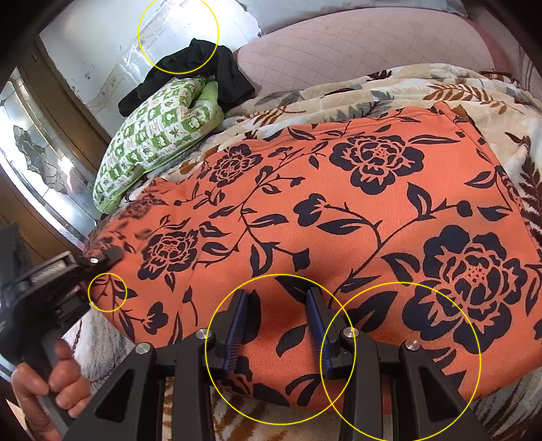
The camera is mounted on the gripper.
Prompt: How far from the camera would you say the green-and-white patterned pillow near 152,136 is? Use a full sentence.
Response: Relative to the camera, the green-and-white patterned pillow near 152,136 sits at a depth of 40.3cm.

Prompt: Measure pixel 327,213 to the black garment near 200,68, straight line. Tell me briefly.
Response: Straight-line distance, pixel 327,213 to the black garment near 200,68: 62.0cm.

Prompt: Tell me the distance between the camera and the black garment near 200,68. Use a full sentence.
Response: The depth of the black garment near 200,68 is 43.1cm.

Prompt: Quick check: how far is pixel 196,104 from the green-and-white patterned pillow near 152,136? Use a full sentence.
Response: From pixel 196,104 to the green-and-white patterned pillow near 152,136 it is 13.7cm.

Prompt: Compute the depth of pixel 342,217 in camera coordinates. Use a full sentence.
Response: From where the picture was taken, pixel 342,217 is about 13.5cm away.

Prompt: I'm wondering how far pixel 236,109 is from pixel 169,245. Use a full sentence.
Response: A straight line from pixel 169,245 to pixel 236,109 would be 42.2cm long.

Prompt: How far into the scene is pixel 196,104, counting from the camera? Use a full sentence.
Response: From the viewpoint of this photo, pixel 196,104 is 42.7cm away.

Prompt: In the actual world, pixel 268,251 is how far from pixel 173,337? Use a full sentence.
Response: Going straight from pixel 268,251 to pixel 173,337 covers 9.3cm.

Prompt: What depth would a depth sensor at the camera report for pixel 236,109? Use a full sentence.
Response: The distance between the lens and pixel 236,109 is 45.3cm.

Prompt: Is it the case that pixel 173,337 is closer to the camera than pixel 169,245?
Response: Yes

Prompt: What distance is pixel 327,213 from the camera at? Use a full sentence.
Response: The camera is separated from pixel 327,213 by 14.1cm.

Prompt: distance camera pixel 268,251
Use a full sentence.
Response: Pixel 268,251 is at a depth of 14.0cm.

